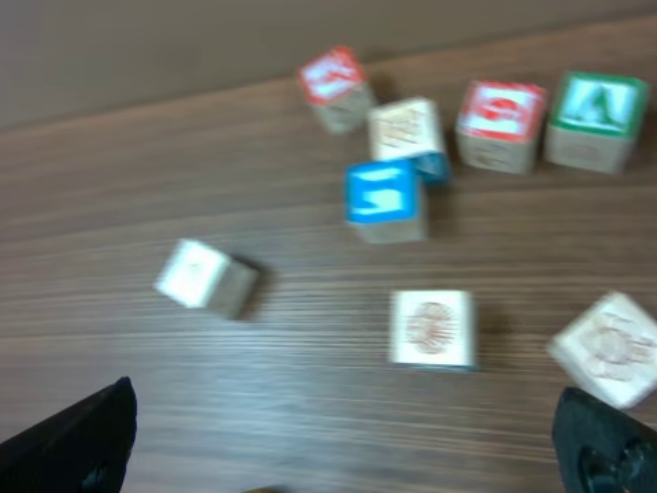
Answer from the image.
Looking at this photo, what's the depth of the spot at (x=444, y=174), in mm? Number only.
226
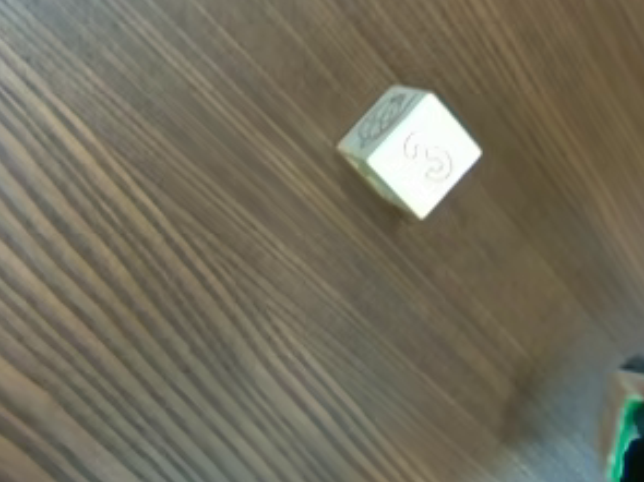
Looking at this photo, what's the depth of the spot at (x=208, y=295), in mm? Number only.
247
